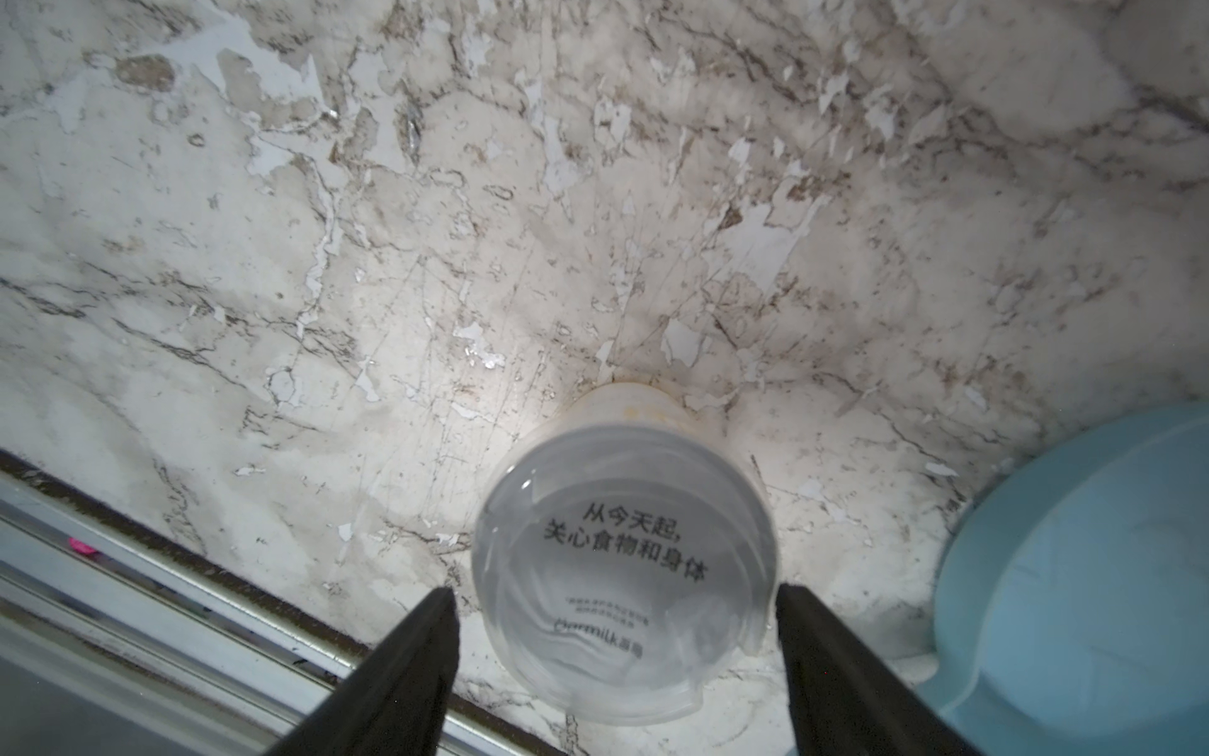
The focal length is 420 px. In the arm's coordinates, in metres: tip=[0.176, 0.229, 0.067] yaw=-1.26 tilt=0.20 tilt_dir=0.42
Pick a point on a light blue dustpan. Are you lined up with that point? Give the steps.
Light blue dustpan: pixel (1072, 589)
Spot straight below the gripper: (613, 474)
Gap right in the picture ≈ 0.172 m
Gap up in the picture ≈ -0.039 m
Picture right, in the arm's axes = (cos(yaw), sin(yaw)) = (cos(-1.26), sin(-1.26)) = (0.306, -0.952)
Picture up, in the arm's axes = (-sin(yaw), cos(yaw)) = (0.952, 0.306)
Move = gap right · picture right + gap up · picture up = 0.172 · (0.306, -0.952) + (-0.039) · (0.952, 0.306) = (0.016, -0.176) m
Goal = tip + move = (0.176, 0.229) + (0.016, -0.176) = (0.192, 0.053) m
Length of the move = √(0.016² + (-0.176)²) = 0.177 m
Lined up (within 0.02 m)? 0.177 ≥ 0.02, so no
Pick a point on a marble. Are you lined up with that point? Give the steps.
Marble: pixel (359, 224)
Spot straight below the gripper: (613, 474)
Gap right in the picture ≈ -0.083 m
Gap up in the picture ≈ 0.080 m
Picture right, in the arm's axes = (cos(yaw), sin(yaw)) = (cos(-1.26), sin(-1.26)) = (0.306, -0.952)
Picture up, in the arm's axes = (-sin(yaw), cos(yaw)) = (0.952, 0.306)
Move = gap right · picture right + gap up · picture up = -0.083 · (0.306, -0.952) + 0.080 · (0.952, 0.306) = (0.051, 0.103) m
Goal = tip + move = (0.176, 0.229) + (0.051, 0.103) = (0.227, 0.332) m
Length of the move = √(0.051² + 0.103²) = 0.115 m
Lined up (within 0.02 m)? 0.115 ≥ 0.02, so no
